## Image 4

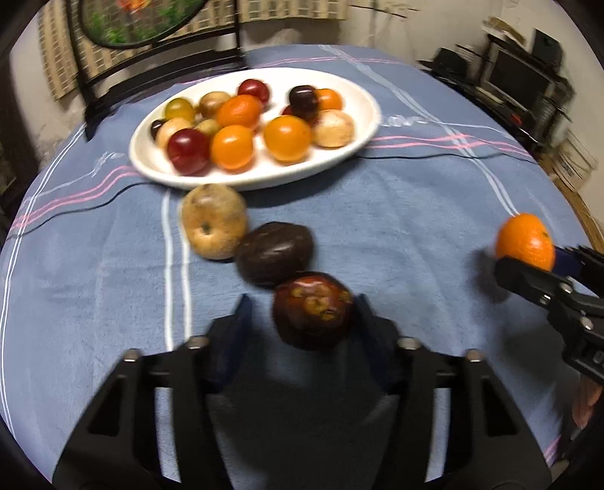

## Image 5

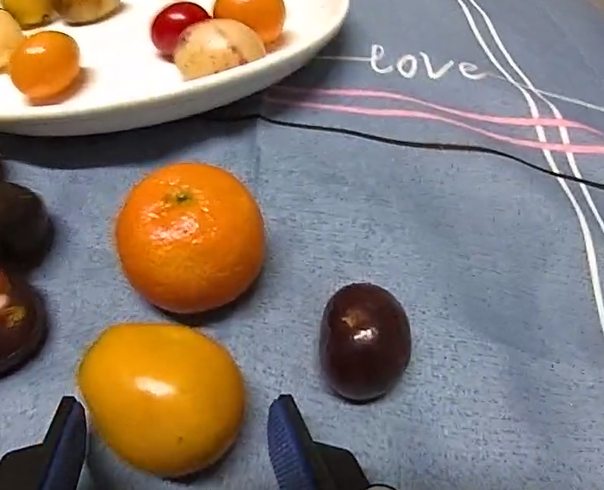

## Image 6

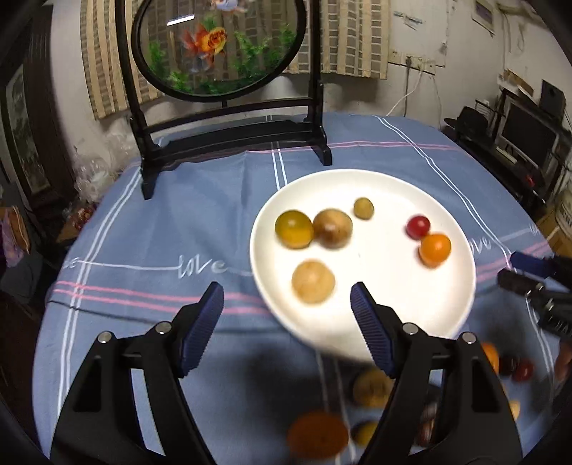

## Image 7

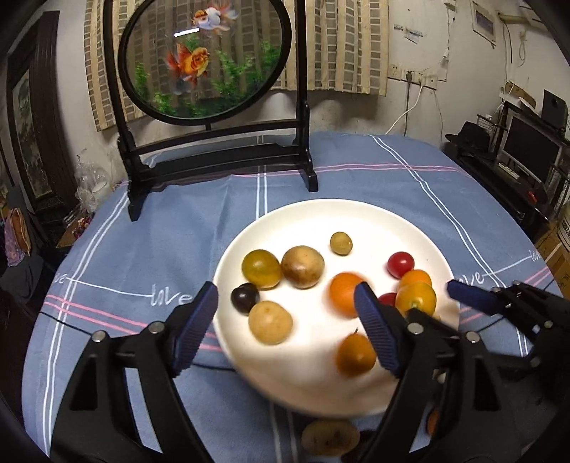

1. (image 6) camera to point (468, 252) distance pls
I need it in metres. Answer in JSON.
{"answer_m": 0.190}
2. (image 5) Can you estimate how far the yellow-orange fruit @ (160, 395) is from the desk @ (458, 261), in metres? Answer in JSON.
{"answer_m": 0.117}
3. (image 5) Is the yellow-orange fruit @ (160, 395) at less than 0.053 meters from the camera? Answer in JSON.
{"answer": false}
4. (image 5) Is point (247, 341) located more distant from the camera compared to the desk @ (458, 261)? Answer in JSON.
{"answer": false}
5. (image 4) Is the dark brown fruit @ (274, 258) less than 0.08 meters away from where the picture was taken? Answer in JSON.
{"answer": false}
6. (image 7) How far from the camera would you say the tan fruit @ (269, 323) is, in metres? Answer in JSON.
{"answer_m": 0.166}
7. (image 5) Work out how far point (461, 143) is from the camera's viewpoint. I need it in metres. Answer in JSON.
{"answer_m": 0.209}
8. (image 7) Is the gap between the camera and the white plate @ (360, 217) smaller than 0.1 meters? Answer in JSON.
{"answer": false}
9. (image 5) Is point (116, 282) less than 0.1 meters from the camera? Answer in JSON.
{"answer": false}
